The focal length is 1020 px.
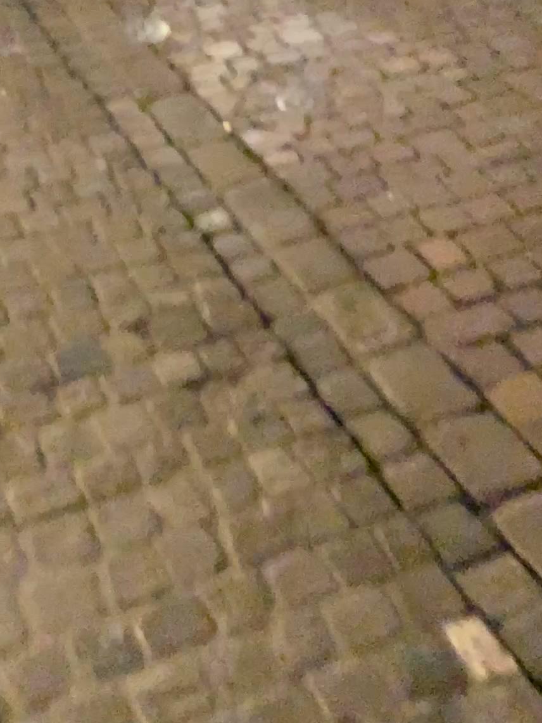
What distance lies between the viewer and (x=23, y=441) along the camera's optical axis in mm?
1726

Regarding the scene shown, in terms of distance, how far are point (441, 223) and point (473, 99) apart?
639 millimetres

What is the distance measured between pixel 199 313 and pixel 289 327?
0.60 feet

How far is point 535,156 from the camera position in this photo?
2509 mm

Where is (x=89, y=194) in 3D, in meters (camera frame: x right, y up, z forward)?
(-0.43, 0.39, 2.37)

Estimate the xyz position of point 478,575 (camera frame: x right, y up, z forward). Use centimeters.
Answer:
(31, -31, 156)

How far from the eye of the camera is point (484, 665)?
1.44 metres

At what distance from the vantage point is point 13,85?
2846 mm

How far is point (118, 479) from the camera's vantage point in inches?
65.7

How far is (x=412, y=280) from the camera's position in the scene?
2.12 m

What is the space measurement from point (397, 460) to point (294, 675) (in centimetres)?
45

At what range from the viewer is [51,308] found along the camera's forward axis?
79.3 inches

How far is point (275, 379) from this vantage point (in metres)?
1.88

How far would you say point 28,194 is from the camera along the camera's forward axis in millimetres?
2364

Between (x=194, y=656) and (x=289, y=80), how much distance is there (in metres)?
1.87

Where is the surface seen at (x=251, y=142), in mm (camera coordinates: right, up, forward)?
(-50, 561, 2579)
